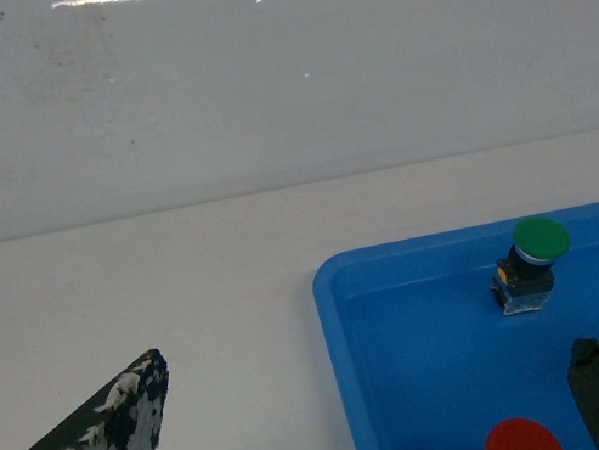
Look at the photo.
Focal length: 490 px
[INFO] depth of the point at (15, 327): 41 centimeters
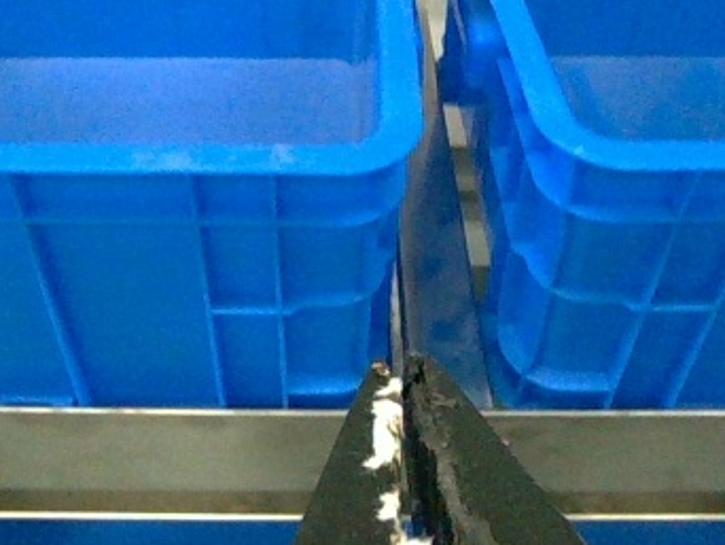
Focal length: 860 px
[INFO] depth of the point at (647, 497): 44 centimeters
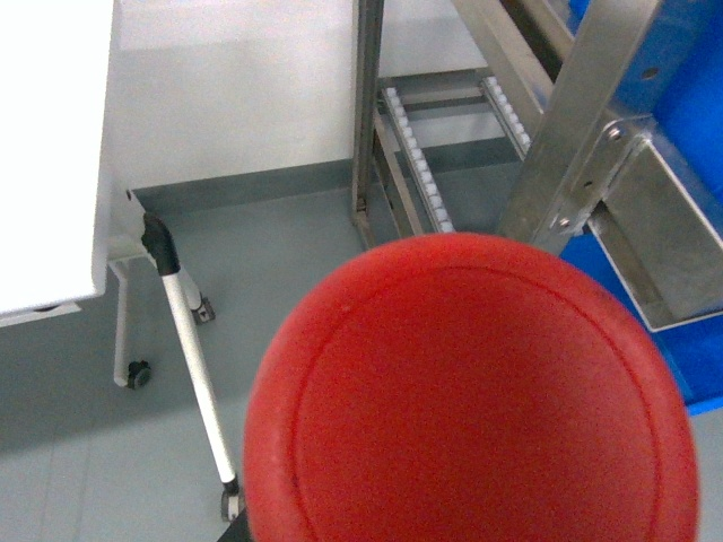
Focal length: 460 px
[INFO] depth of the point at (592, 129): 34 centimeters
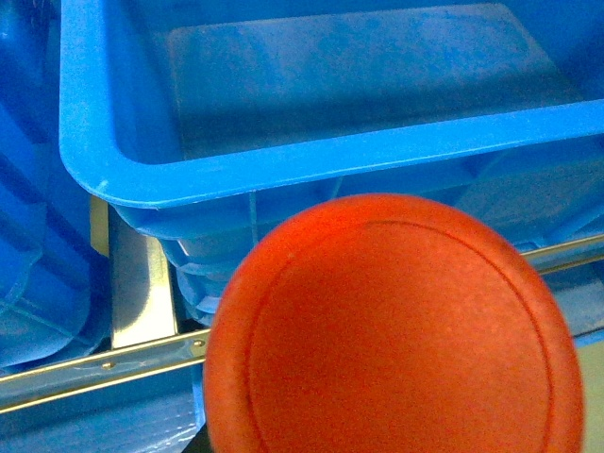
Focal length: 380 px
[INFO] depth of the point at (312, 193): 13 centimeters
